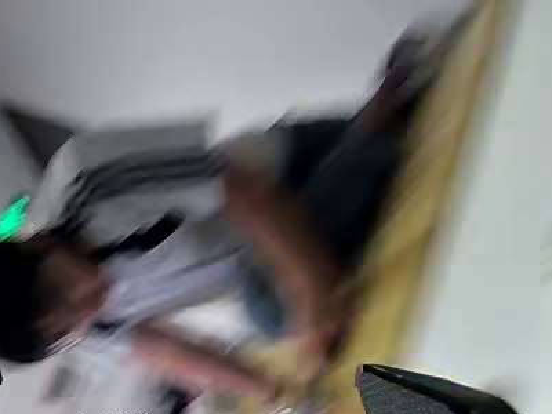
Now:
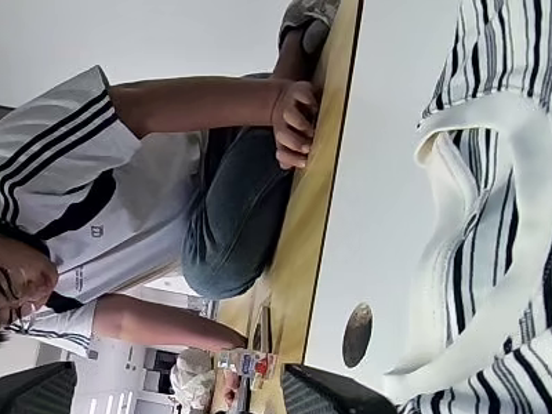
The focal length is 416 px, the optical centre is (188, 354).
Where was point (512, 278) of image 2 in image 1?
out of view
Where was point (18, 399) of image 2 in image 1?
on the gripper
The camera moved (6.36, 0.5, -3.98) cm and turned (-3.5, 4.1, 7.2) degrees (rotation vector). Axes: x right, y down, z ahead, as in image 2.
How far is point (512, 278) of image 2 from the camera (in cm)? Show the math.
Same point in image 1: out of view, so can't triangulate
Estimated depth: about 15.8 cm
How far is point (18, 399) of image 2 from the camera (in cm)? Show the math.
Same point in image 1: it moves with the camera, so can't triangulate
Estimated depth: about 7.3 cm
